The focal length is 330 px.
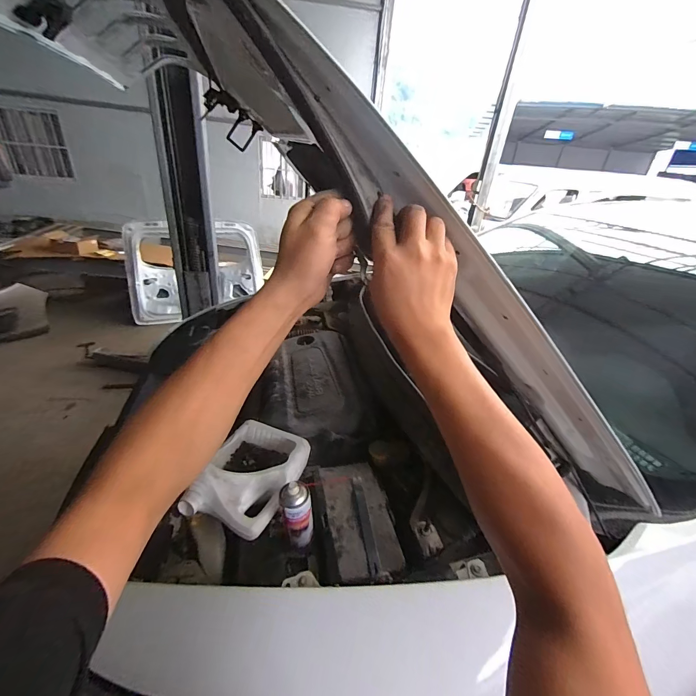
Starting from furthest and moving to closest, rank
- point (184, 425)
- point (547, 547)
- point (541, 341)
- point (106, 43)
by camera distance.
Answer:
point (106, 43) → point (541, 341) → point (184, 425) → point (547, 547)

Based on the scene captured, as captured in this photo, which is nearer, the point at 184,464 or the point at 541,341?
the point at 184,464

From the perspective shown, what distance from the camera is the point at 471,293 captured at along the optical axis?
40.0 centimetres

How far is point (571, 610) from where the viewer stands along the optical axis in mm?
219

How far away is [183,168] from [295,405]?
191.3 cm

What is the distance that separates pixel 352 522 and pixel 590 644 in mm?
590

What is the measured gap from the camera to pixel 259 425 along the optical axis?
3.149 ft

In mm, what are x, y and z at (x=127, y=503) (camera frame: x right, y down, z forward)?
(-177, 125, 268)

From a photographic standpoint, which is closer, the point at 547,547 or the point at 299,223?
the point at 547,547

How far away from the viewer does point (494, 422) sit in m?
0.272

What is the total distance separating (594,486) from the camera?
0.710m

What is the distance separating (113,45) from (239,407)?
1061mm

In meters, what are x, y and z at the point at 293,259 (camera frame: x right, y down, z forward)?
(-0.047, -0.077, 0.290)

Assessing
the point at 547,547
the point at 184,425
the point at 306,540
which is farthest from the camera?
the point at 306,540

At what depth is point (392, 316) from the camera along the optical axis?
30.3 centimetres

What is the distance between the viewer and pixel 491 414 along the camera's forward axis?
0.276 meters

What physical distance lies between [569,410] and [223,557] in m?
0.767

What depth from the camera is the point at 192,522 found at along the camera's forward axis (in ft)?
2.455

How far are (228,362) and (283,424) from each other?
746 mm

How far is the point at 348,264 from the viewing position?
342 millimetres

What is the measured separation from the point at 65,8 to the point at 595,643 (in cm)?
111.9

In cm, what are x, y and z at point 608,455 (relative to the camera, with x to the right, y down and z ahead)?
(37.2, 15.4, 47.5)

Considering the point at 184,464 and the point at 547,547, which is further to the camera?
the point at 184,464
